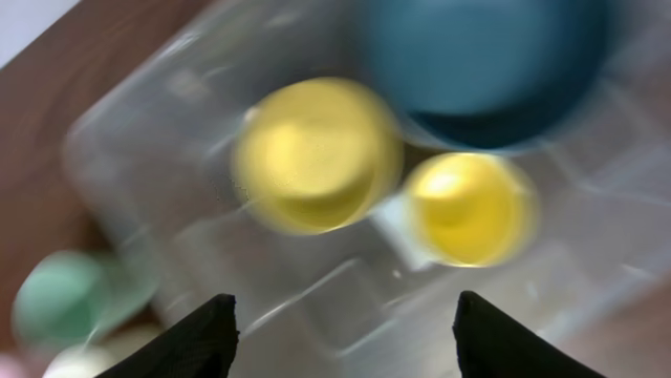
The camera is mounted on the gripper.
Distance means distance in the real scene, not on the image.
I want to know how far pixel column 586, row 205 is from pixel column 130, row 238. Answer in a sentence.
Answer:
The distance of pixel column 586, row 205 from pixel column 130, row 238 is about 453 millimeters.
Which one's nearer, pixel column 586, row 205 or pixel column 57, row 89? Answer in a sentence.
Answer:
Comparing pixel column 586, row 205 and pixel column 57, row 89, the smaller distance from the camera belongs to pixel column 586, row 205.
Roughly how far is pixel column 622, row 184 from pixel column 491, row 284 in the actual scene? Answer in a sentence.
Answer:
The actual distance between pixel column 622, row 184 and pixel column 491, row 284 is close to 144 millimeters.
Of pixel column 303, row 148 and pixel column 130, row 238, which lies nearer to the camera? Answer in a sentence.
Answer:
Of pixel column 130, row 238 and pixel column 303, row 148, the one nearer the lens is pixel column 303, row 148.
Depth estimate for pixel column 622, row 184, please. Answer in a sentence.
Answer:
The camera is separated from pixel column 622, row 184 by 297 millimeters.
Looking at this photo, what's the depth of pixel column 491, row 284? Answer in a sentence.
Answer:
Pixel column 491, row 284 sits 311 millimeters from the camera.
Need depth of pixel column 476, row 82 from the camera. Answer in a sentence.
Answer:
Relative to the camera, pixel column 476, row 82 sits at a depth of 284 millimeters.
